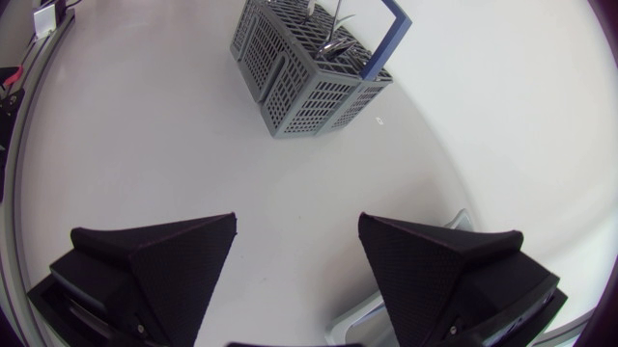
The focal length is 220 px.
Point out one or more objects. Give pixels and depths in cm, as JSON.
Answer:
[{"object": "blue handle", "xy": [385, 41], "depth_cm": 18.8}]

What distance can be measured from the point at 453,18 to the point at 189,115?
0.716 meters

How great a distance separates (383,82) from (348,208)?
174 millimetres

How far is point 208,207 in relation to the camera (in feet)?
0.665

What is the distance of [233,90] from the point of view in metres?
0.295

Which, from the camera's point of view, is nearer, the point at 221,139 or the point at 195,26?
the point at 221,139

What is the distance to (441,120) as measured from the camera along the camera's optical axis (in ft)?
1.834

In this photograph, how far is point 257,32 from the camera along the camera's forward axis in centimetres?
26.0

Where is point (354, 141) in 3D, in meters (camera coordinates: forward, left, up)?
(0.361, -0.092, 0.036)

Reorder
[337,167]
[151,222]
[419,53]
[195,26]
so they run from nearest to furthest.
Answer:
[151,222], [337,167], [195,26], [419,53]

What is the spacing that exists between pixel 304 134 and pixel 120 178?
23.9 centimetres

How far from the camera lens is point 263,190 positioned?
0.241m

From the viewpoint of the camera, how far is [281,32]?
21.5 centimetres

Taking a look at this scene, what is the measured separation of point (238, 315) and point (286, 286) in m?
0.058

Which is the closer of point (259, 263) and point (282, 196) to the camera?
point (259, 263)

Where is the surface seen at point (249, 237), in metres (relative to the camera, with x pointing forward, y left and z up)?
(0.207, 0.051, -0.075)

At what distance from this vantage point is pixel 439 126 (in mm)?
569

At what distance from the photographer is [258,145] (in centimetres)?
26.8
